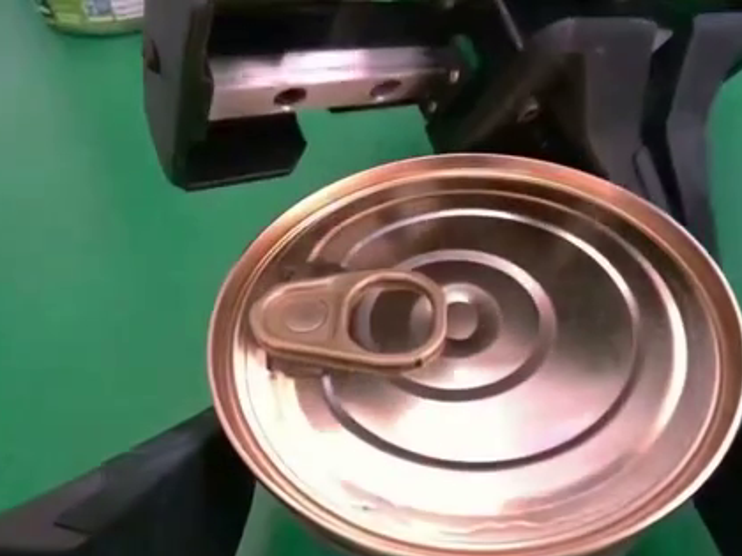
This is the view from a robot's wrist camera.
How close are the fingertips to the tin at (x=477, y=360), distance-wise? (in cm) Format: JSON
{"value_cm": 2.4}
